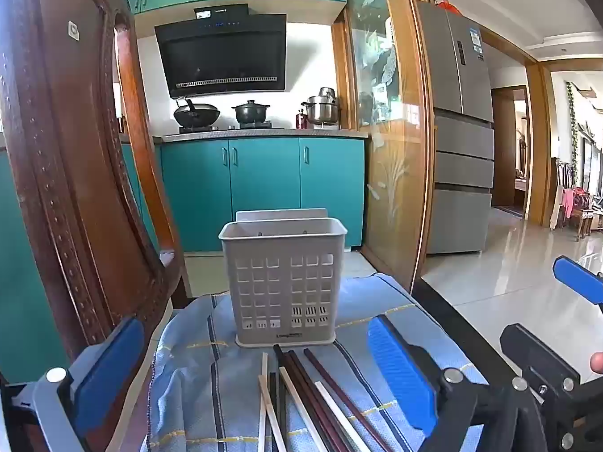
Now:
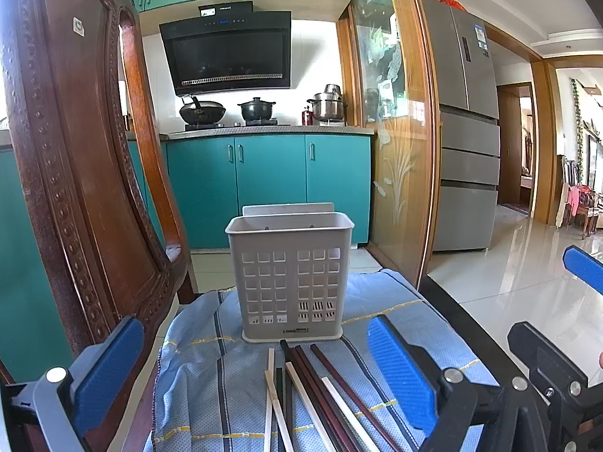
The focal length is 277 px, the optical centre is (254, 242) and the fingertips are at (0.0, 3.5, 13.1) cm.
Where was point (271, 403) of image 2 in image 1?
[264, 408]
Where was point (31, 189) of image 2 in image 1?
[25, 196]
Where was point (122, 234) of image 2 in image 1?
[116, 240]
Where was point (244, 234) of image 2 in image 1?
[238, 240]
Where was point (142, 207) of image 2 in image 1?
[136, 212]
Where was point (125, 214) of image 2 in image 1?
[119, 220]
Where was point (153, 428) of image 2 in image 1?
[149, 432]
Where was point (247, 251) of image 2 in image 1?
[240, 257]
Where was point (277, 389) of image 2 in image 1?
[270, 393]
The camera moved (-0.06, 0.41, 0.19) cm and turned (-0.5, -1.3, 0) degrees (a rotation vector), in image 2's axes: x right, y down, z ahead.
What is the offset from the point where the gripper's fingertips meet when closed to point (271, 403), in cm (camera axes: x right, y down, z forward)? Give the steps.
Match in image 1: (264, 408)
Lens distortion: too large to triangulate
Depth ≈ 25.4 cm
Right of the camera ≈ 1.8 cm
Down from the camera ≈ 17.0 cm
From the fingertips = (right, down, depth) - fingertips = (1.8, 17.0, 25.4) - (0.0, 3.5, 13.1) = (1.8, 13.5, 12.3) cm
Between the fingers? no
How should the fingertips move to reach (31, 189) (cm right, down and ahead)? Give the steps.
Match in image 1: (25, 196)
Lens distortion: too large to triangulate
Depth ≈ 16.0 cm
Right of the camera ≈ -17.4 cm
Down from the camera ≈ -4.1 cm
From the fingertips = (right, down, depth) - fingertips = (-17.4, -4.1, 16.0) - (0.0, 3.5, 13.1) = (-17.4, -7.6, 2.9) cm
Between the fingers? no
